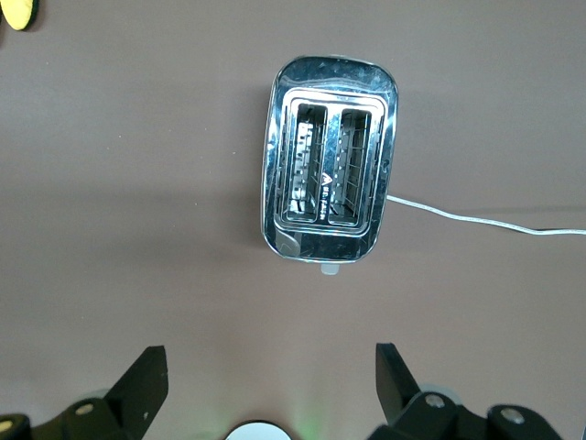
Prompt: For my depth test, please say which of the point at (40,202) and the point at (396,392) is the farther object.
Response: The point at (40,202)

Prompt: So how far away from us is the point at (91,160) in this picture (cm)? Round it.
Response: 59 cm

Prompt: What's the range from the camera to the point at (361,334) (cm)? Round it.
Response: 67 cm

Prompt: Say the depth of the point at (127,304). Use cm. Round it.
Response: 65 cm

Prompt: Give me the range from the camera to the point at (526,134). Use cm. Round it.
Response: 60 cm

